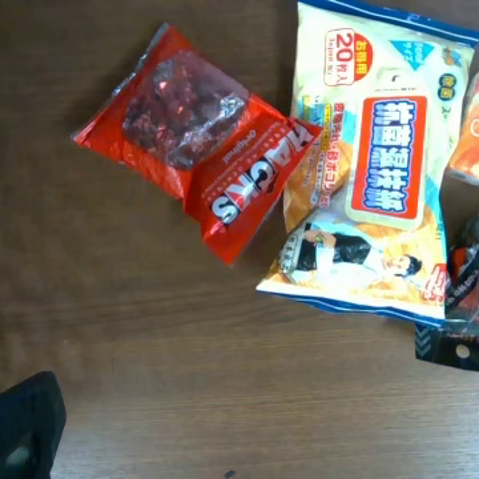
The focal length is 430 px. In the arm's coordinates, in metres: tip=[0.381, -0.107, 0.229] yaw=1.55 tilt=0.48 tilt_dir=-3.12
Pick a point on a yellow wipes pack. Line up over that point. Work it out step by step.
Yellow wipes pack: at (385, 59)
Going straight down, the gripper lands at: (282, 297)
Offset right in the image ≈ 0.070 m
Offset up in the image ≈ 0.163 m
Image right, in the arm's axes = (cos(yaw), sin(yaw)) = (cos(1.55), sin(1.55)) = (0.021, 1.000)
Image up, in the arm's axes = (-sin(yaw), cos(yaw)) = (-1.000, 0.021)
Move = offset right × image right + offset up × image up = 0.070 × (0.021, 1.000) + 0.163 × (-1.000, 0.021) = (-0.162, 0.073) m
New position = tip + move = (0.381, -0.107) + (-0.162, 0.073) = (0.219, -0.034) m
Distance to move = √((-0.162)² + 0.073²) = 0.178 m
Lined up to begin with (within 0.02 m)? 0.178 ≥ 0.02, so no
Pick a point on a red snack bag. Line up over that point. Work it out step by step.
Red snack bag: at (184, 125)
Going straight down, the gripper lands at: (282, 297)
Offset right in the image ≈ -0.068 m
Offset up in the image ≈ 0.119 m
Image right, in the arm's axes = (cos(yaw), sin(yaw)) = (cos(1.55), sin(1.55)) = (0.021, 1.000)
Image up, in the arm's axes = (-sin(yaw), cos(yaw)) = (-1.000, 0.021)
Move = offset right × image right + offset up × image up = -0.068 × (0.021, 1.000) + 0.119 × (-1.000, 0.021) = (-0.120, -0.066) m
New position = tip + move = (0.381, -0.107) + (-0.120, -0.066) = (0.261, -0.173) m
Distance to move = √((-0.120)² + (-0.066)²) = 0.137 m
Lined up to begin with (within 0.02 m)? 0.137 ≥ 0.02, so no
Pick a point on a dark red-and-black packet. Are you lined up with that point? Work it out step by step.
Dark red-and-black packet: at (470, 343)
Going straight down, the gripper lands at: (282, 297)
Offset right in the image ≈ 0.140 m
Offset up in the image ≈ -0.036 m
Image right, in the arm's axes = (cos(yaw), sin(yaw)) = (cos(1.55), sin(1.55)) = (0.021, 1.000)
Image up, in the arm's axes = (-sin(yaw), cos(yaw)) = (-1.000, 0.021)
Move = offset right × image right + offset up × image up = 0.140 × (0.021, 1.000) + (-0.036) × (-1.000, 0.021) = (0.039, 0.139) m
New position = tip + move = (0.381, -0.107) + (0.039, 0.139) = (0.420, 0.032) m
Distance to move = √(0.039² + 0.139²) = 0.144 m
Lined up (within 0.02 m)? 0.144 ≥ 0.02, so no
